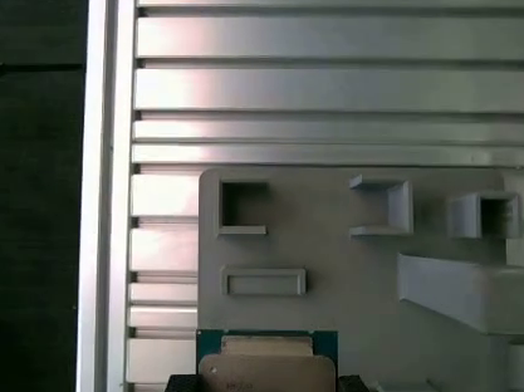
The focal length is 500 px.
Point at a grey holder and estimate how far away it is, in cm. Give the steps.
Location: (494, 299)
Endpoints: (466, 324), (473, 263)
Size in pixels = sqrt((473 - 466)^2 + (324 - 263)^2) = 61 px
True size ≈ 2.8 cm
Distance from the camera = focal length * true size / size in pixels = 500 * 2.8 / 61 = 23.0 cm
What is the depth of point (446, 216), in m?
0.353
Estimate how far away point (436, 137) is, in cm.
36.4
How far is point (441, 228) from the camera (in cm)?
35.3
